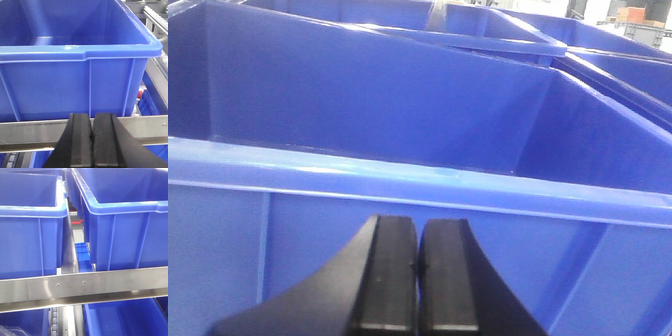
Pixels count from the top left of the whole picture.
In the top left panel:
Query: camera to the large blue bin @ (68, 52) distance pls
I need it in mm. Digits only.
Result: 242
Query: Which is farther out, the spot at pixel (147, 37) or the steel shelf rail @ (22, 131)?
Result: steel shelf rail @ (22, 131)
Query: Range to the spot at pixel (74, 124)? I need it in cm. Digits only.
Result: 10.0
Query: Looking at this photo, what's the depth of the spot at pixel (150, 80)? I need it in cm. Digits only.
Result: 43.6
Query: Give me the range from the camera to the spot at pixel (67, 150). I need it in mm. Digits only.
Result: 79
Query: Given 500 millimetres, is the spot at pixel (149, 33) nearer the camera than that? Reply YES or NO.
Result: YES
